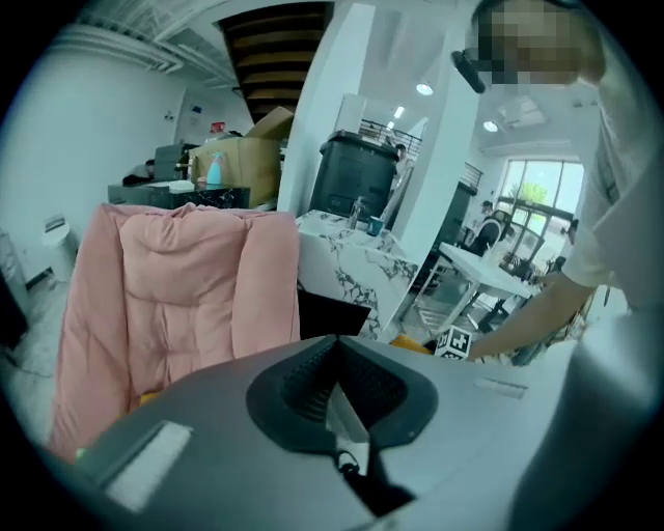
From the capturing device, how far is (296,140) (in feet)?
2.881

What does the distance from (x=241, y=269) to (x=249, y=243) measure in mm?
64

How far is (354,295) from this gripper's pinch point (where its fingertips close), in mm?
426

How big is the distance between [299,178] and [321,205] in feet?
0.903

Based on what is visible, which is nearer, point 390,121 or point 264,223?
point 264,223

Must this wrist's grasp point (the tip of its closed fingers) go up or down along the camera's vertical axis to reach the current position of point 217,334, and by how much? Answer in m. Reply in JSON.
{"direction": "down", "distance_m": 0.129}

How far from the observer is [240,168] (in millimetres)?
770

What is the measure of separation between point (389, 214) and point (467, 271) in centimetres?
70.4

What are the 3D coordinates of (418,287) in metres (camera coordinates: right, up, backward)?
(0.734, -0.234, -1.247)

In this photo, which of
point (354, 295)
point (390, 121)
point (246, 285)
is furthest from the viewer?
point (390, 121)

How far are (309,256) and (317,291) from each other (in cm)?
13.5

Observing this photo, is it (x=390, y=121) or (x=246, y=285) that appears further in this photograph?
(x=390, y=121)

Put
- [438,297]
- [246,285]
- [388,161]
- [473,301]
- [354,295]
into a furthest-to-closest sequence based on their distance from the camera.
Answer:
1. [438,297]
2. [473,301]
3. [388,161]
4. [354,295]
5. [246,285]

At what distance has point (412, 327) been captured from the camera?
127.6 cm

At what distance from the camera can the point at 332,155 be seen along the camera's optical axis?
926 mm

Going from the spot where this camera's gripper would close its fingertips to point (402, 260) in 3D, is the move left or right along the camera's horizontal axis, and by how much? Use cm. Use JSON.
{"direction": "right", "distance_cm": 20.1}

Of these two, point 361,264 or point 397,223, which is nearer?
point 361,264

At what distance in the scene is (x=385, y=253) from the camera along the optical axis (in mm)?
468

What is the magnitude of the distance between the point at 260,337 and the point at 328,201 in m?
0.964

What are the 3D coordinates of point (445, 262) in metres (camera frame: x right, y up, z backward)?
(0.874, -0.017, -1.073)

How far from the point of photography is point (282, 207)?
42.18 inches

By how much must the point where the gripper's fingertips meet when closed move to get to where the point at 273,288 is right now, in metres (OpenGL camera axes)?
(-0.128, -0.003, -0.189)

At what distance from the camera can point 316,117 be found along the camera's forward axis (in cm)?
95.9

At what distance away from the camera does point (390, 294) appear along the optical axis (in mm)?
511

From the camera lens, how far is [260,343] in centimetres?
26.3

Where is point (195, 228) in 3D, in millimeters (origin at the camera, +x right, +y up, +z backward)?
(-316, 74, -289)

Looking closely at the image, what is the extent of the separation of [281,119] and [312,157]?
458mm
